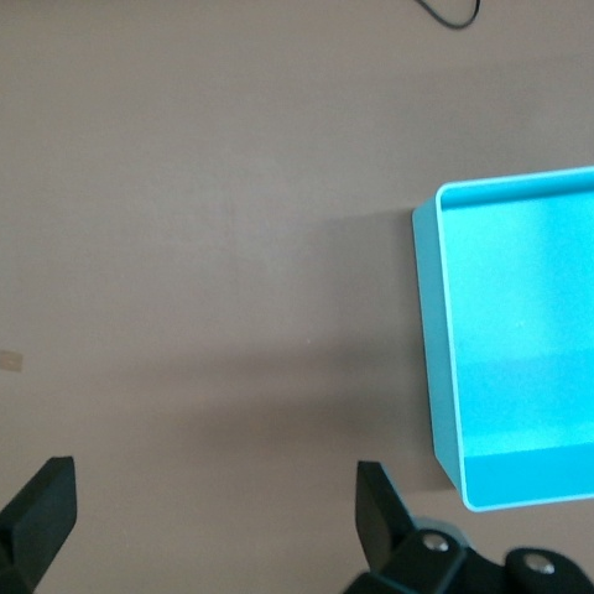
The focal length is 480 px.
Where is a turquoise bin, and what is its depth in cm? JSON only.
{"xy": [530, 260], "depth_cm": 54.8}
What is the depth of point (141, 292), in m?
0.557
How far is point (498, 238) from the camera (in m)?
0.547
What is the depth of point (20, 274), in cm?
55.8
